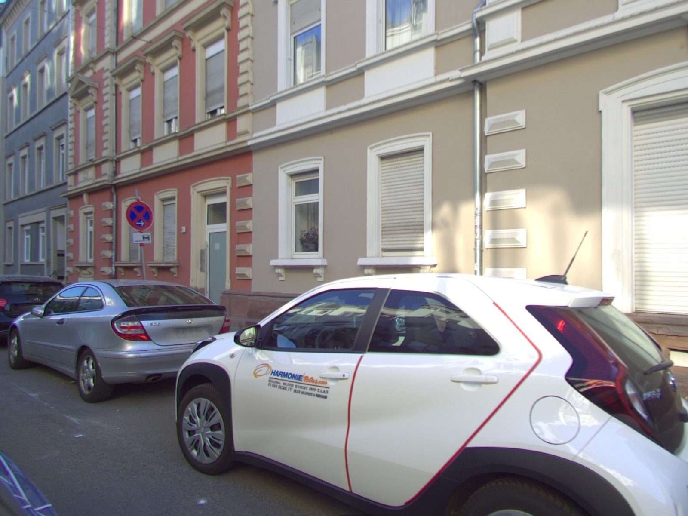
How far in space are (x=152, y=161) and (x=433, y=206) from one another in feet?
31.7

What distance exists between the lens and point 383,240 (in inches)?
305

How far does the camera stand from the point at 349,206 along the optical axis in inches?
317

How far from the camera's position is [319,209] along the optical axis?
8.55 meters

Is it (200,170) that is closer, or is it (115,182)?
(200,170)

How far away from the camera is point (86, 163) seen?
16273 mm

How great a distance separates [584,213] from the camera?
17.6ft

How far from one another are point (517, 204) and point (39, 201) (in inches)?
852

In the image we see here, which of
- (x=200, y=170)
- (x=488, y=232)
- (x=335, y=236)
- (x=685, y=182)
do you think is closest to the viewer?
(x=685, y=182)

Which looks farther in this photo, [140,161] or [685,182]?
[140,161]

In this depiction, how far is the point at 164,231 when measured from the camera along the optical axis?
12772mm

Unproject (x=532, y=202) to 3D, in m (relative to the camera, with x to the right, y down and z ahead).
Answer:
(2.55, -0.73, 5.77)

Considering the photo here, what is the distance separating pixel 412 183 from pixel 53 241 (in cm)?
1770

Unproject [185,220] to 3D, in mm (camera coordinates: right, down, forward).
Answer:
(-4340, -995, 11778)

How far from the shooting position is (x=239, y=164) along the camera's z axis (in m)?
10.2

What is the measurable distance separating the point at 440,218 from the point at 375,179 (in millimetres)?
1508

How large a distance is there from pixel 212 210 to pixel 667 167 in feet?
33.0

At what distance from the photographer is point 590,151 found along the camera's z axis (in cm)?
530

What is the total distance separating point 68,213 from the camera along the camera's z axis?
16.9m

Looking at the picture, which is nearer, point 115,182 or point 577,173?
point 577,173

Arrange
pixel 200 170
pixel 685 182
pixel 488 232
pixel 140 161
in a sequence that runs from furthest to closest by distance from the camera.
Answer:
pixel 140 161 → pixel 200 170 → pixel 488 232 → pixel 685 182

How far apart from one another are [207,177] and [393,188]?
561cm

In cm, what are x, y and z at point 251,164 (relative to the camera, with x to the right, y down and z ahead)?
(-214, -211, 997)
